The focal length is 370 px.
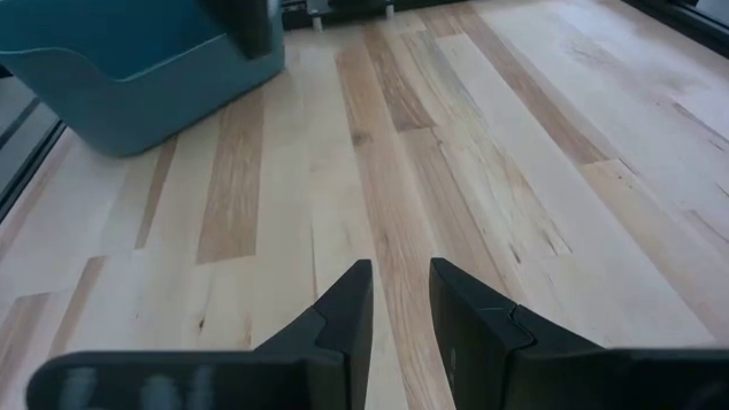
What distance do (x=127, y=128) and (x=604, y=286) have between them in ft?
1.354

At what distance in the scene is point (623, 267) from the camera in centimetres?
24.2

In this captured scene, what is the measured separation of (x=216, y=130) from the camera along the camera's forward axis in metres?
0.396

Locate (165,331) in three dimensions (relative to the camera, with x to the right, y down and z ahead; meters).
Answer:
(-0.131, 0.083, 0.243)

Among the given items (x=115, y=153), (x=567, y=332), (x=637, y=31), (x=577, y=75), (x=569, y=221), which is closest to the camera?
(x=567, y=332)

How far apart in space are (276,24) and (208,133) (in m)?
0.148

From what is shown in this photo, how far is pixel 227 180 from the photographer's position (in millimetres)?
339

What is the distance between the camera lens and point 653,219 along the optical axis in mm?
265

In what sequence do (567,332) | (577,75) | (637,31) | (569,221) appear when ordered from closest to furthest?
(567,332)
(569,221)
(577,75)
(637,31)

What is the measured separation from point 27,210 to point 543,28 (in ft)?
1.992

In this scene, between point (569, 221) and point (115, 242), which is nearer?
point (569, 221)

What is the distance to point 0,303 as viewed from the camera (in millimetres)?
271

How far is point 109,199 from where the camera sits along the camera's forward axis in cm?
33.8

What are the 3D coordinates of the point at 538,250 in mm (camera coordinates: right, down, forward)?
(121, 32, 257)

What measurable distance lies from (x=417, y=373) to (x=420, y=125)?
23.5cm

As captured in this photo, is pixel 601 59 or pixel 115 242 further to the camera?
pixel 601 59

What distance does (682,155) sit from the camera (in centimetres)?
30.5

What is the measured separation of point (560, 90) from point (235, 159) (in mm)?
337

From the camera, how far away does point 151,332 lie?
0.800 feet

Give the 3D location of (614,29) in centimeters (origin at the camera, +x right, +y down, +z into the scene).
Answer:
(31.2, -22.0, 46.2)

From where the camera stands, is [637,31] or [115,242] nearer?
[115,242]

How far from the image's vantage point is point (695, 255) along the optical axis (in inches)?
9.55

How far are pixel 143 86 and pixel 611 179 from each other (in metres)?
0.408
